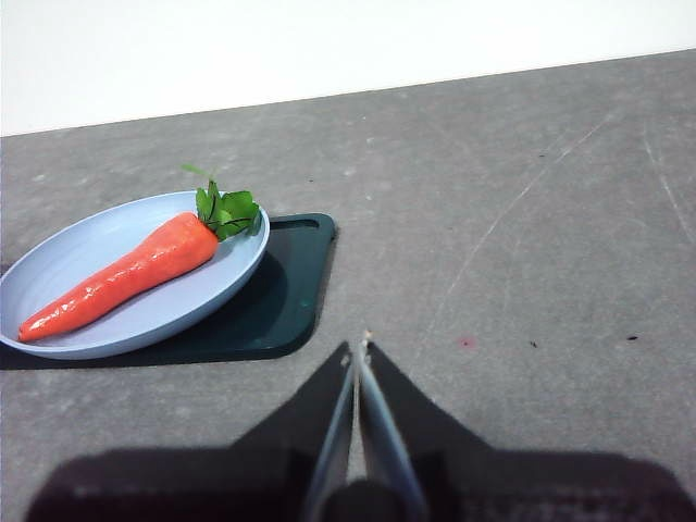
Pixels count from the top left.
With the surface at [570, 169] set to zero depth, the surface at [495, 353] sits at -158 mm.
